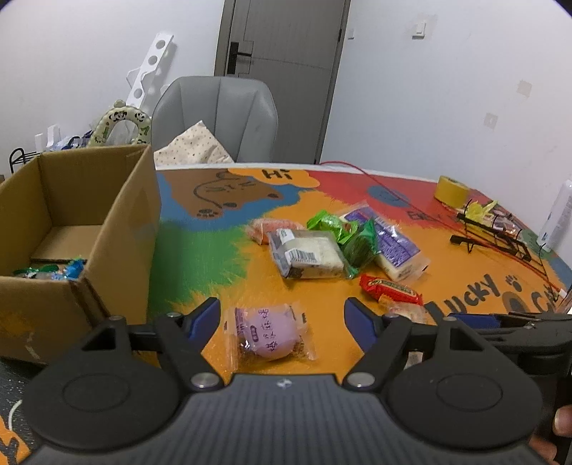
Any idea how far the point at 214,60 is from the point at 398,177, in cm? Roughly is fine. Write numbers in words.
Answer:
one hundred fifty-three centimetres
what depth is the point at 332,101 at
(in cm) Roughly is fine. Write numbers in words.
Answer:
one hundred eighty-two centimetres
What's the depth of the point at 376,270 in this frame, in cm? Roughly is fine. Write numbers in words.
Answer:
twenty-nine centimetres
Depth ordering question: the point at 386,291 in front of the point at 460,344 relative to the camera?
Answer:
no
